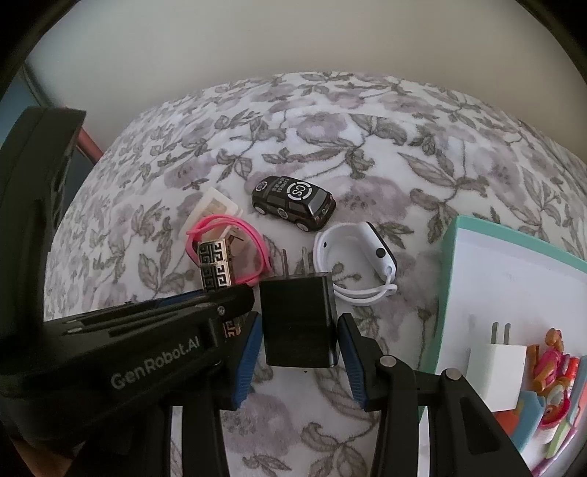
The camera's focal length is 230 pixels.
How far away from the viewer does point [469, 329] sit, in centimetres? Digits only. 11.5
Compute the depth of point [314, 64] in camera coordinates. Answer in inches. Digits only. 12.2
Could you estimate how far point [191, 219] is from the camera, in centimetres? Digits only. 16.4
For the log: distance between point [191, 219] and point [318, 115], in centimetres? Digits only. 18.6
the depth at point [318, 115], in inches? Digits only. 8.9
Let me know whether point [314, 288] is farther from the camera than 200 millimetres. No
